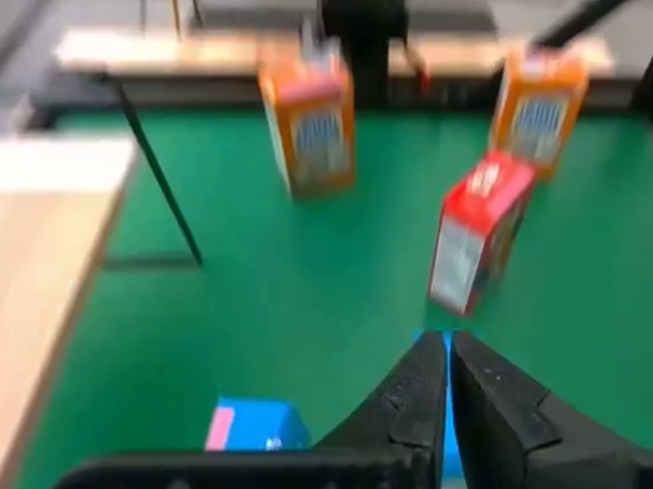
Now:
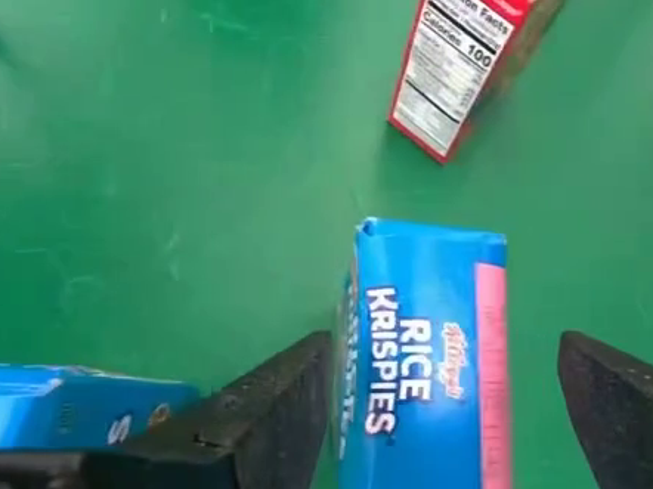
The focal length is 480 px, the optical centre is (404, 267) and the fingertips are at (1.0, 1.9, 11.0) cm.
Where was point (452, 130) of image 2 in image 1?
[465, 296]
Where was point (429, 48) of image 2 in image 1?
[445, 253]
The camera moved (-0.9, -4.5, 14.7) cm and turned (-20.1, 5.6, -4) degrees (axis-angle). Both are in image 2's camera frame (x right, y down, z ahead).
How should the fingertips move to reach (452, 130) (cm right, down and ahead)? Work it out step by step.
Match in image 1: (465, 296)
Lens distortion: small
With the camera's turn undone = (465, 296) rotated by (20.1, -5.6, 4) degrees = (423, 127)
Disparity in x = 423 - 452 = -29 px
Pixels from centre = 423 - 404 = 19 px
Depth = (focal length * move right - pixels from centre * move ahead) / disparity = (480 * (-0.9) - 19 * 14.7) / (-29) = (-432 - 279.3) / (-29) = -711.3 / (-29) = 24.5 cm
Right of the camera = (x - centre x) * depth / focal length = (452 - 404) * 24.5 / 480 = 2.5 cm
Down from the camera = (y - centre y) * depth / focal length = (130 - 267) * 24.5 / 480 = -7.0 cm
From the fingertips = (right, down, depth) - fingertips = (2.5, -7.0, 24.5) - (1.0, 1.9, 11.0) = (1.5, -8.9, 13.5) cm
Between the fingers? no
